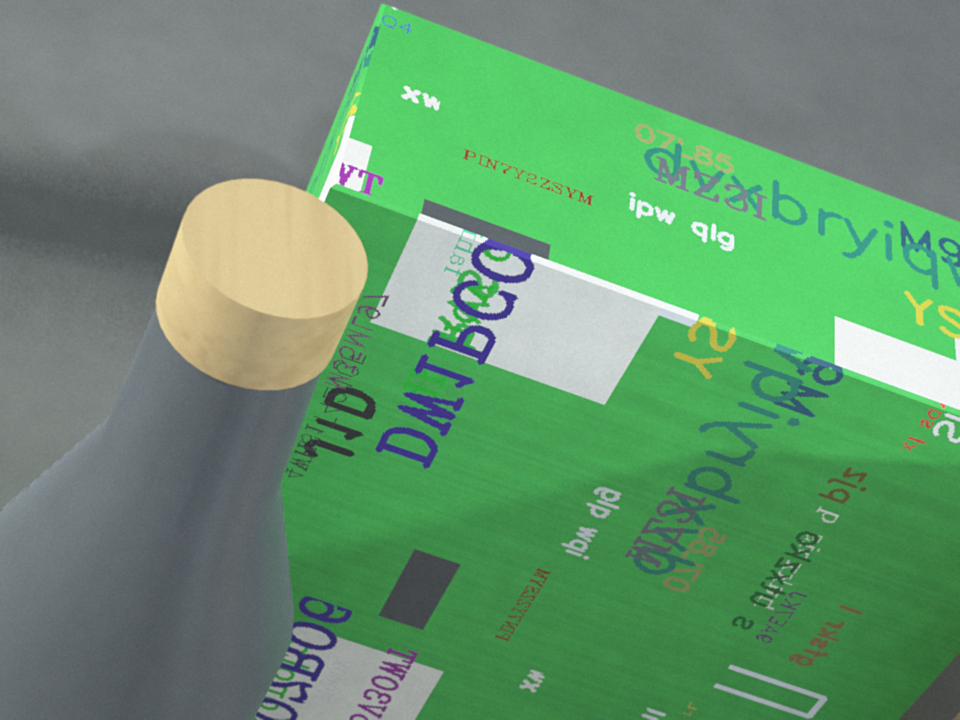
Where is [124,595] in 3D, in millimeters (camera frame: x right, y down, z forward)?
(-61, 40, 349)

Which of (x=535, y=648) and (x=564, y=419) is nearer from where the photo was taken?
(x=564, y=419)

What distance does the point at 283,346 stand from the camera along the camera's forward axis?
31.4 cm

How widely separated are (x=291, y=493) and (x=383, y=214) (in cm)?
8.2

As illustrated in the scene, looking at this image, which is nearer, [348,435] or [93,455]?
[93,455]

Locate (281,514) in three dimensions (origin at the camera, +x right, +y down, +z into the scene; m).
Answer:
(-0.035, 0.028, 0.363)

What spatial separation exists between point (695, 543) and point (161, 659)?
0.124 m

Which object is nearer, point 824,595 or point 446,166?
point 446,166

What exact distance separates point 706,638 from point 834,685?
32 millimetres

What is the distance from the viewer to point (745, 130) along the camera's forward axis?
2.616ft

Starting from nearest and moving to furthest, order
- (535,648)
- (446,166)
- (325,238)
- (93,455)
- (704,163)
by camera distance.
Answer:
(325,238)
(93,455)
(446,166)
(704,163)
(535,648)

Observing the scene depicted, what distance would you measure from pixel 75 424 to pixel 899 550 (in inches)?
10.22

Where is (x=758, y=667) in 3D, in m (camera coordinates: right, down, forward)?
(0.062, 0.068, 0.453)

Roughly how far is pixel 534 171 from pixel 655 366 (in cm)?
4.4

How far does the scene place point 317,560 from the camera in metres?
0.446

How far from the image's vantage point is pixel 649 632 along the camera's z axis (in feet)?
1.473

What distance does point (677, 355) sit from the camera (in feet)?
1.283

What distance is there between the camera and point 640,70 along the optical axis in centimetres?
79.9

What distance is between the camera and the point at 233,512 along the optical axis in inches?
13.53

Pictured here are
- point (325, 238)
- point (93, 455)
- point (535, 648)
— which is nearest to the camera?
point (325, 238)

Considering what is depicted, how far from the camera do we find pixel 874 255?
0.416 meters

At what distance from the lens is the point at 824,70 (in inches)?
33.32

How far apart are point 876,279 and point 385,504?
0.112m
